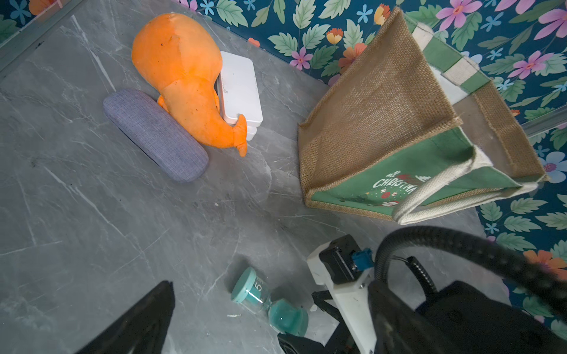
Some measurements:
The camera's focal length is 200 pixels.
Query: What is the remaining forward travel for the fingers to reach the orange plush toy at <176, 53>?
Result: 254 mm
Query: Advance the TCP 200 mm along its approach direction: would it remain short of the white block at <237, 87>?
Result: yes
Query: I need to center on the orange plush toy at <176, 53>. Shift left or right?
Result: left
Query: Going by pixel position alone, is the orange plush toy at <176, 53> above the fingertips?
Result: yes
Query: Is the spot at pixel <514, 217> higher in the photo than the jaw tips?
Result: yes
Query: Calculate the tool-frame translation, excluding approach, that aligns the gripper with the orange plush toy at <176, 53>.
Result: left: 135 mm and up: 109 mm
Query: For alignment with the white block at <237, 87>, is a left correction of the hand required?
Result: yes
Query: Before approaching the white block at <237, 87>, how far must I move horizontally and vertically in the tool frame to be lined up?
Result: left: 63 mm and up: 64 mm
